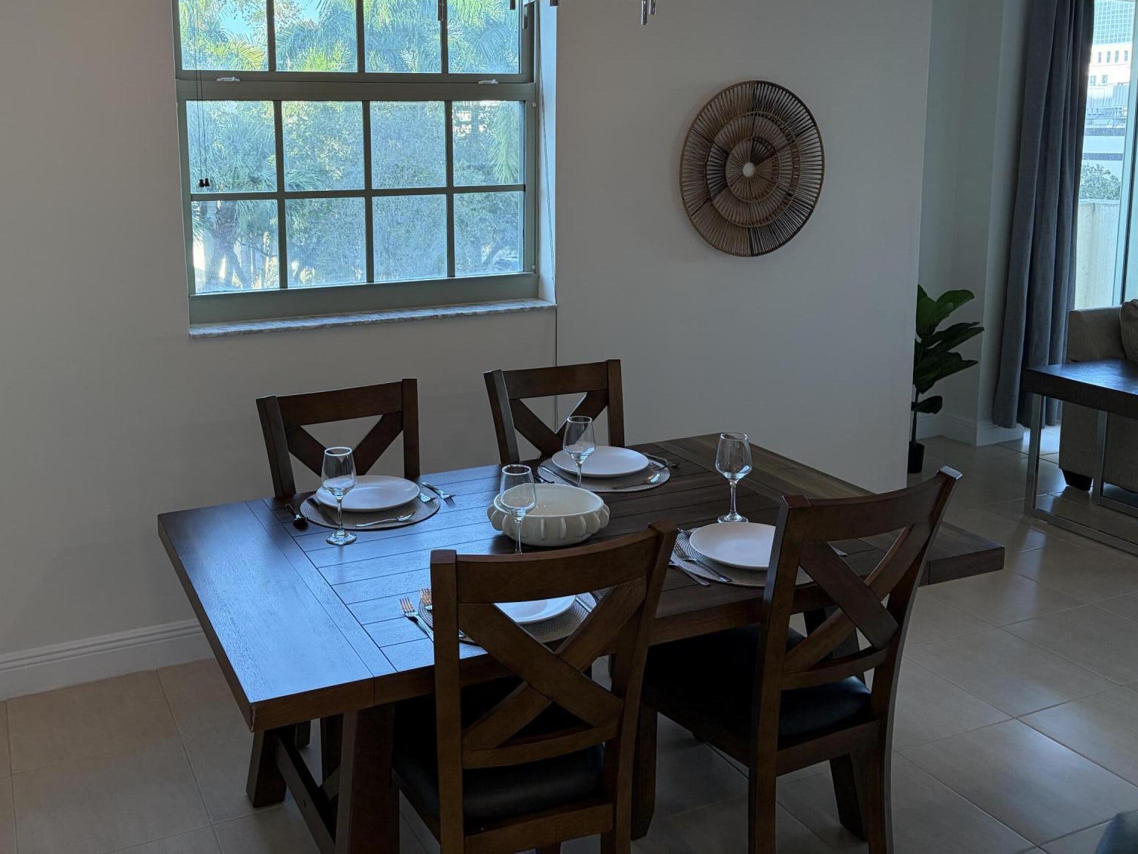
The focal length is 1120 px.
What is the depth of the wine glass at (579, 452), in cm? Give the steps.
Edge pixels: (578, 415), (578, 485)
True size ≈ 19.1 cm
Apparent size = 485 - 415 = 70 px
Depth = focal length × true size / apparent size = 1120 × 19.1 / 70 = 305.6 cm
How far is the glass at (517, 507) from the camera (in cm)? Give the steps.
Edge pixels: (517, 463), (517, 551)
True size ≈ 20.5 cm
Apparent size = 551 - 463 = 88 px
Depth = focal length × true size / apparent size = 1120 × 20.5 / 88 = 260.9 cm
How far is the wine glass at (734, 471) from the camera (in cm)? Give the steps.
Edge pixels: (733, 432), (733, 522)
True size ≈ 23.0 cm
Apparent size = 522 - 432 = 90 px
Depth = focal length × true size / apparent size = 1120 × 23.0 / 90 = 286.2 cm
